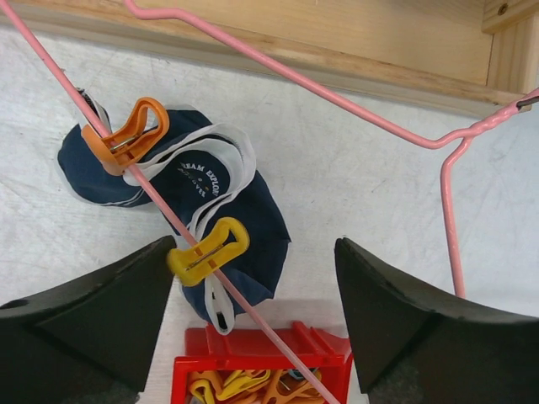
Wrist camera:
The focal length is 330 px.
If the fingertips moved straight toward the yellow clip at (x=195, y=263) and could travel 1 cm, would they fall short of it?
Yep

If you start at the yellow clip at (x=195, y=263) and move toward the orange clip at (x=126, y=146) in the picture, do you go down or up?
Up

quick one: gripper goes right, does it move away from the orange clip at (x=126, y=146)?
Yep

